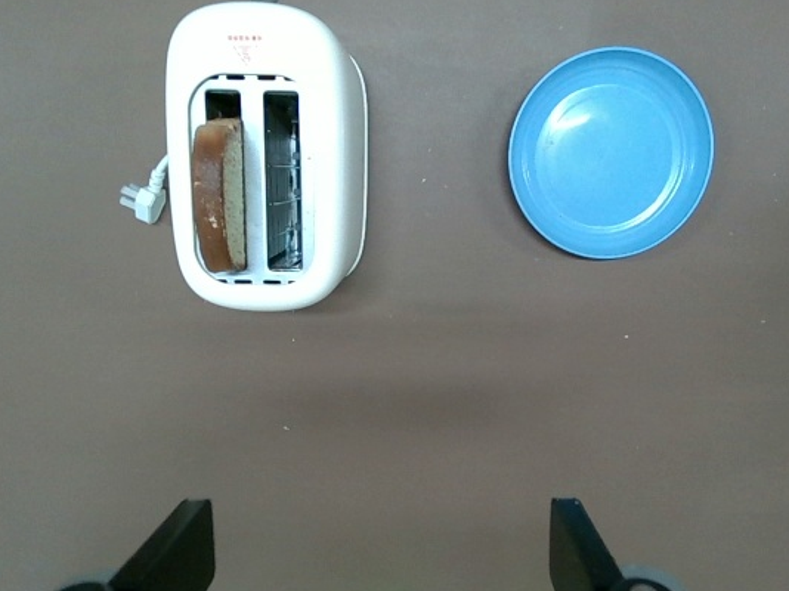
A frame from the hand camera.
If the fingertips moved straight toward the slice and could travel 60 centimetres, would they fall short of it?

no

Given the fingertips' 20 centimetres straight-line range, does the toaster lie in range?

no

